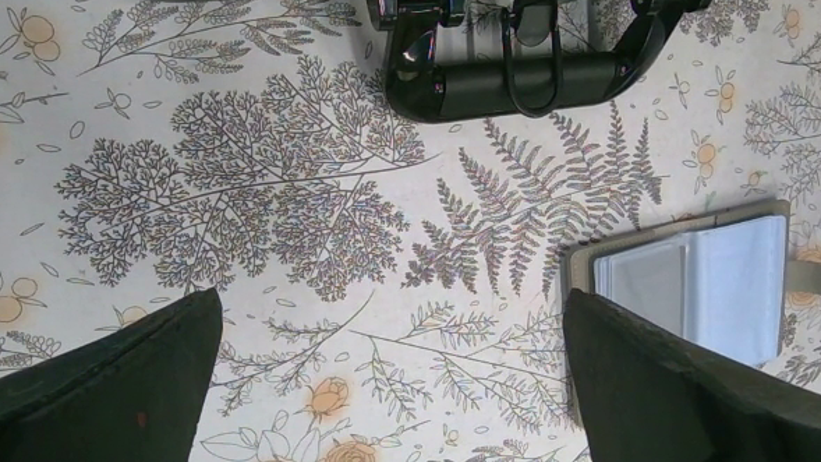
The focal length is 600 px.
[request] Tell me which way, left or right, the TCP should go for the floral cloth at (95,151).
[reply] left
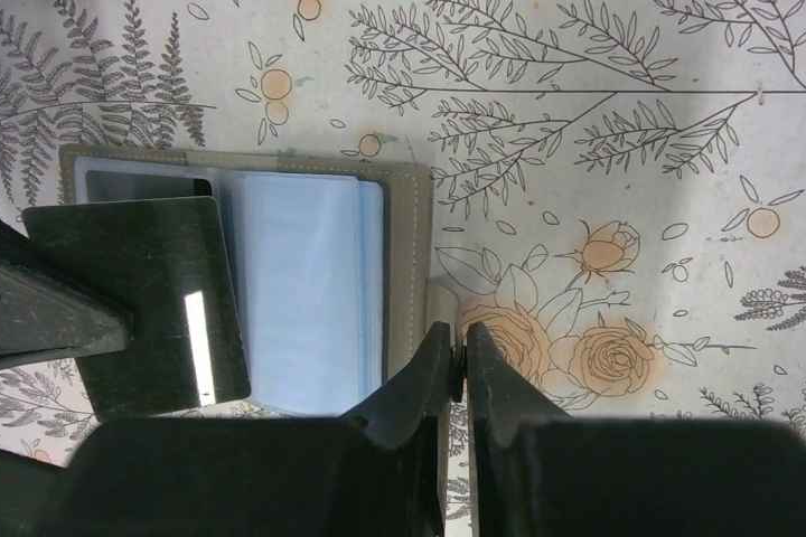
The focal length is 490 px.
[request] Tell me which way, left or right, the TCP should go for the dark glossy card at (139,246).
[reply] left
